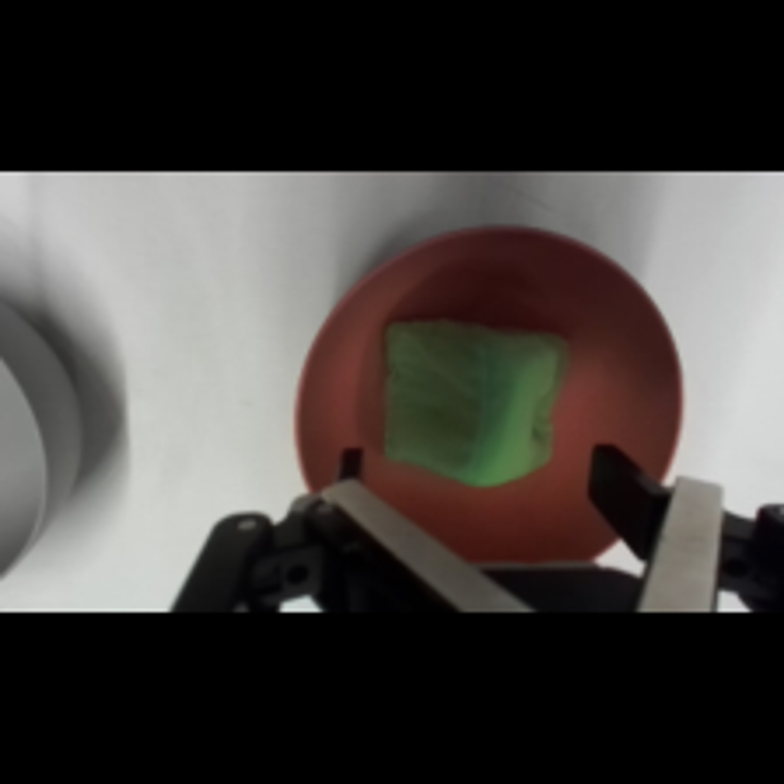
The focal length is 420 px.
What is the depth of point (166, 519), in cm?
26.5
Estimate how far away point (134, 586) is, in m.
0.278
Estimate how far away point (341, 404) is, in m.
0.220
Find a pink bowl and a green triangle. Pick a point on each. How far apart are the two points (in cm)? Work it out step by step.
Pink bowl: at (621, 341), depth ≈ 20.4 cm
Green triangle: at (470, 400), depth ≈ 21.1 cm
Gap across the image ≈ 7.7 cm
Depth gap = 21.1 - 20.4 = 0.7 cm
Total distance = sqrt(gap across the image^2 + depth gap^2) = sqrt(7.7^2 + 0.7^2) = 7.7 cm
